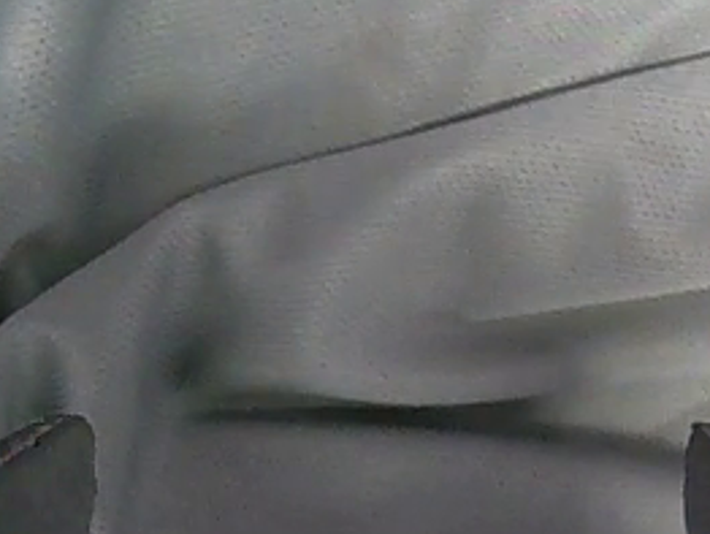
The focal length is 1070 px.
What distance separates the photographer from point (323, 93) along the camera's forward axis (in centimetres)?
16.7

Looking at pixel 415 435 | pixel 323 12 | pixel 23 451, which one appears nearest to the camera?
pixel 23 451

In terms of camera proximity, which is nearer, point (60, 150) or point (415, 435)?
point (60, 150)

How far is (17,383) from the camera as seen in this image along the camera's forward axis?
0.559 ft

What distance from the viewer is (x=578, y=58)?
0.173m

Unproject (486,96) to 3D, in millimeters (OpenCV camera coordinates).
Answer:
(21, -27, 172)

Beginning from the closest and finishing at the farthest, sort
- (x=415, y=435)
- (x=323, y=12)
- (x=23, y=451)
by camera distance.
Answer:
(x=23, y=451) → (x=323, y=12) → (x=415, y=435)

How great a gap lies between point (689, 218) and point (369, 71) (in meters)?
0.064

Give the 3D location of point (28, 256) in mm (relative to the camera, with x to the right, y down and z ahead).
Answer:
(-50, -1, 167)

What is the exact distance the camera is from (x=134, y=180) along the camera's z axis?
16.6 centimetres

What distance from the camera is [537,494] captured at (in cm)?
19.6

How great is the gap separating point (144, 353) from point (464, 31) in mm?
72

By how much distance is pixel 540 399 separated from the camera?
0.194 m

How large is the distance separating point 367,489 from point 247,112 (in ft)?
0.229

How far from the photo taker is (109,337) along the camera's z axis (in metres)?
0.169

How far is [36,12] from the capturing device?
0.155m

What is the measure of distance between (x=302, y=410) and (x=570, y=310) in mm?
51

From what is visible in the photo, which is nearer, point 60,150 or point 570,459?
point 60,150

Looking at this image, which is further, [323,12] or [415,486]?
[415,486]

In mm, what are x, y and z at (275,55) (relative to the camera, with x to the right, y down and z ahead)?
(-12, -32, 164)

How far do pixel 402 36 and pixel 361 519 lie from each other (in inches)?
3.30

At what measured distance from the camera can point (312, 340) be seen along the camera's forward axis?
0.589ft
